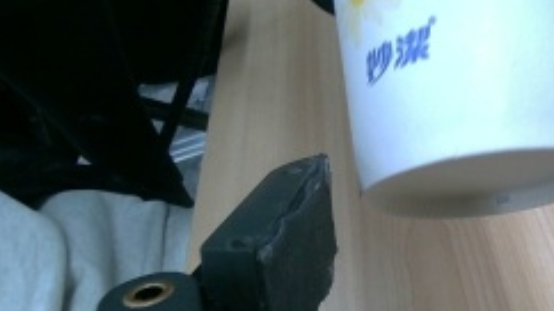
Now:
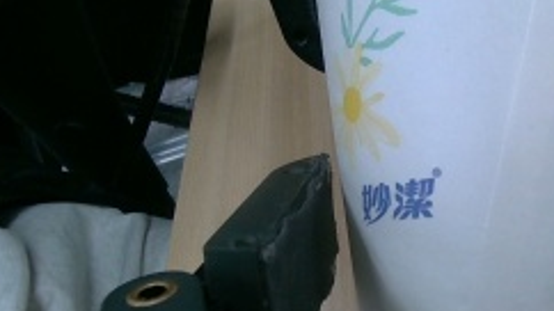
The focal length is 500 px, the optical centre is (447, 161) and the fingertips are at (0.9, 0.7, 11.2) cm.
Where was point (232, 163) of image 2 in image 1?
[250, 151]
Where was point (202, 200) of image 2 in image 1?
[222, 185]
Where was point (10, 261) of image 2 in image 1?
[48, 241]
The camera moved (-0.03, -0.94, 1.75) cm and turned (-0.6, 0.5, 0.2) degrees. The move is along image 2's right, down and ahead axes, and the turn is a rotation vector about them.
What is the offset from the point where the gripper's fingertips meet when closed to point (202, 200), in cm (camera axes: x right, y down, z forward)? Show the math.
Same point in image 1: (222, 185)
Lens distortion: small
With the camera's turn undone = (222, 185) rotated by (0.6, -0.5, -0.2) degrees = (217, 181)
Shift in y = 181 - 200 = -19 px
Pixels from centre = 181 - 161 = 20 px
Depth = (focal length * move down - pixels from centre * move ahead) / shift = (500 * (-0.94) - 20 * 1.75) / (-19) = (-470 - 35) / (-19) = -505 / (-19) = 26.6 cm
Right of the camera = (x - centre x) * depth / focal length = (202 - 447) * 26.6 / 500 = -13.0 cm
Down from the camera = (y - centre y) * depth / focal length = (200 - 161) * 26.6 / 500 = 2.1 cm
From the fingertips = (right, down, depth) - fingertips = (-13.0, 2.1, 26.6) - (0.9, 0.7, 11.2) = (-13.9, 1.4, 15.4) cm
If I closed now, would that point be between the fingertips? no
